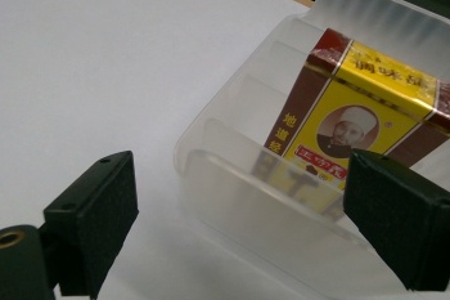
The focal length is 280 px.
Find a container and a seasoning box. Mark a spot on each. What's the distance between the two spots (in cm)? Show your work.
Container: at (310, 250), depth ~ 14.0 cm
Seasoning box: at (365, 103), depth ~ 12.2 cm
Gap in the image plane ~ 7.3 cm
Depth gap = 14.0 - 12.2 = 1.8 cm
Total distance = sqrt(gap in the image plane**2 + depth gap**2) = sqrt(7.3**2 + 1.8**2) = 7.5 cm
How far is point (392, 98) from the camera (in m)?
0.12
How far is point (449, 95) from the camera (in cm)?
11.6
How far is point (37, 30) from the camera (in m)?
0.28
